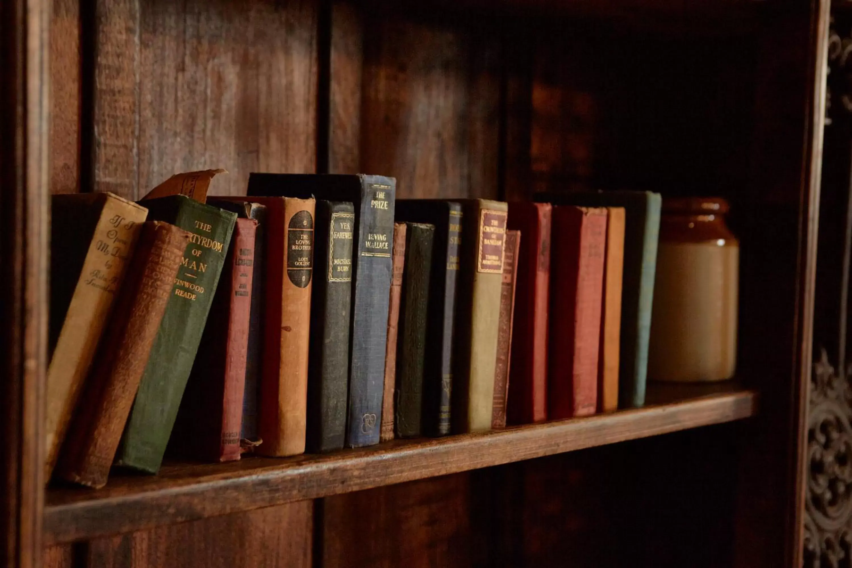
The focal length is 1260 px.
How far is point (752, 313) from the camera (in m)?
1.296
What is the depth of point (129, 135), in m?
1.046
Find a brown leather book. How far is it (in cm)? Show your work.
Position in the image: (83, 293)
Edge pixels: (47, 477), (103, 193)
Size in the image = √((103 - 47)² + (477 - 193)²) = 289 px
True size ≈ 19.3 cm
Distance = focal length × true size / size in the image = 1260 × 19.3 / 289 = 84.1 cm
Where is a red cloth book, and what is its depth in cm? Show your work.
Position in the image: (221, 362)
Edge pixels: (202, 459), (248, 219)
Size in the image = √((248 - 202)² + (459 - 219)²) = 244 px
True size ≈ 17.5 cm
Distance = focal length × true size / size in the image = 1260 × 17.5 / 244 = 90.4 cm
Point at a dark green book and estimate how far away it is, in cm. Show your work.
Position in the image: (176, 328)
Edge pixels: (143, 471), (207, 205)
Size in the image = √((207 - 143)² + (471 - 205)²) = 274 px
True size ≈ 18.9 cm
Distance = focal length × true size / size in the image = 1260 × 18.9 / 274 = 86.9 cm
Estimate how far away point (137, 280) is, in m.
0.842
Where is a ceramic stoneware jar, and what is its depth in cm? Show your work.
Position in the image: (695, 293)
Edge pixels: (692, 380), (699, 198)
Size in the image = √((699 - 692)² + (380 - 198)²) = 182 px
True size ≈ 18.4 cm
Distance = focal length × true size / size in the image = 1260 × 18.4 / 182 = 127.4 cm
